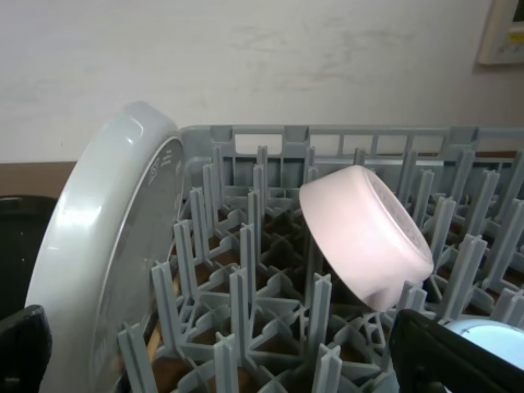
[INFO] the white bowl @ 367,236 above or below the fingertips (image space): above
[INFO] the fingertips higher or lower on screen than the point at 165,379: higher
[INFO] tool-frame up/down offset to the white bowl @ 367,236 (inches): down 2
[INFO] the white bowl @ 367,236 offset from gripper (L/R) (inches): right 4
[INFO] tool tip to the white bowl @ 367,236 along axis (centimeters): 14
